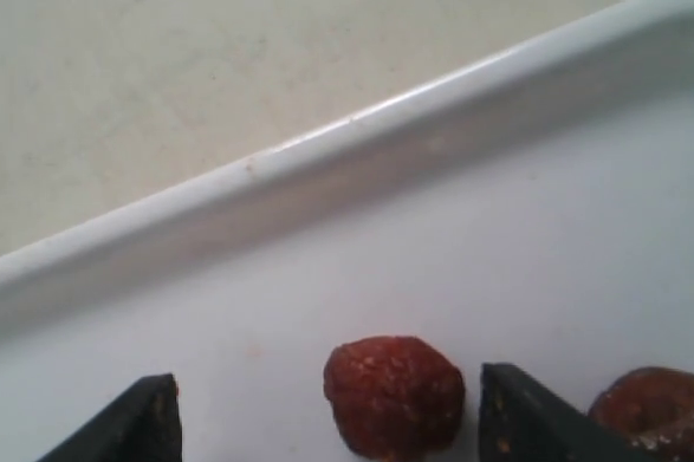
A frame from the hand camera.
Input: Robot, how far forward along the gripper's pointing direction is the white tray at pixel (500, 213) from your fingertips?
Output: 0.021 m.
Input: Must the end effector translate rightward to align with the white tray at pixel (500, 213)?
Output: Yep.
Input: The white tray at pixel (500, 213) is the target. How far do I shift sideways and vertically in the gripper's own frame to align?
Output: 0.038 m right, 0.036 m up.
